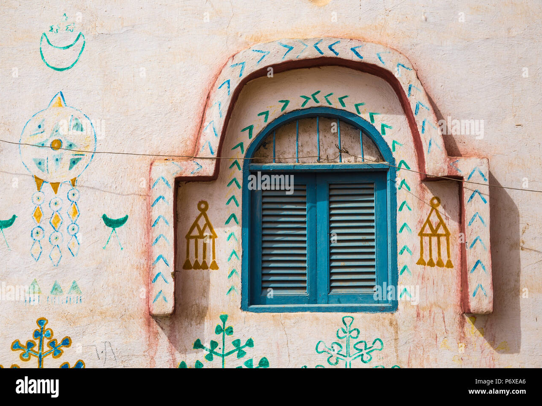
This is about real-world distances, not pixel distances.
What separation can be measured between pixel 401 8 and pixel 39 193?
12.0ft

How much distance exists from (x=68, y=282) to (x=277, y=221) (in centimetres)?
192

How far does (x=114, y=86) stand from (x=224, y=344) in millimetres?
2505

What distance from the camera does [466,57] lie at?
491 centimetres

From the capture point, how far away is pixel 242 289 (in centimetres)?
475

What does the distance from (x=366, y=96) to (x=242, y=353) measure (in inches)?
100.0

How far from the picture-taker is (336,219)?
16.1ft

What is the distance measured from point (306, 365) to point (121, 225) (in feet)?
6.65

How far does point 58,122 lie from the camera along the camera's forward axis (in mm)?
4898

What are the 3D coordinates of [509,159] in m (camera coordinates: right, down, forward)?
(2.12, -0.39, 4.83)

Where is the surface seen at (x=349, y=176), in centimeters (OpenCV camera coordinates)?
(71, -24, 494)

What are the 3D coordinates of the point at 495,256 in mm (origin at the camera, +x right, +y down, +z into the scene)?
(1968, 467, 4751)

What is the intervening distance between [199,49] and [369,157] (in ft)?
6.01

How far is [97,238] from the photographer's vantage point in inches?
189

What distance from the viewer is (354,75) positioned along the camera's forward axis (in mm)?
4950

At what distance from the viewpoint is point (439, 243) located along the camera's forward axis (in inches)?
187

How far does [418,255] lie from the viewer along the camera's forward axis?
4.77m

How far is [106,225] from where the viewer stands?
4792mm
